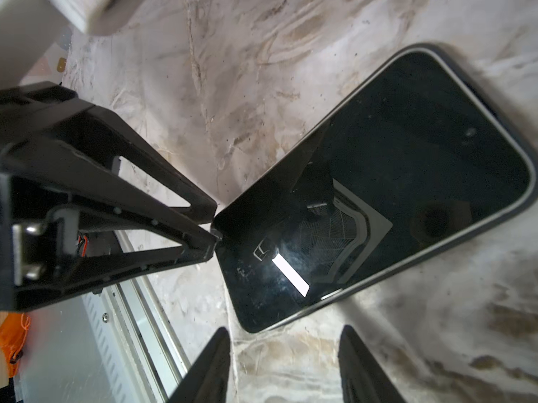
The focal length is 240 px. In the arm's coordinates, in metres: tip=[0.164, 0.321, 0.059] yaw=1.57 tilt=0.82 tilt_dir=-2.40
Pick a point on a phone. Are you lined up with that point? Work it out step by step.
Phone: at (415, 168)
Where the gripper would land if it went straight down: (328, 310)
Offset right in the image ≈ 0.045 m
Offset up in the image ≈ 0.065 m
Image right, in the arm's axes = (cos(yaw), sin(yaw)) = (cos(1.57), sin(1.57)) = (0.001, 1.000)
Image up, in the arm's axes = (-sin(yaw), cos(yaw)) = (-1.000, 0.001)
Move = offset right · image right + offset up · image up = 0.045 · (0.001, 1.000) + 0.065 · (-1.000, 0.001) = (-0.065, 0.045) m
Goal = tip + move = (0.164, 0.321) + (-0.065, 0.045) = (0.099, 0.366) m
Distance to move = √((-0.065)² + 0.045²) = 0.079 m
Lined up (within 0.02 m)? 0.079 ≥ 0.02, so no
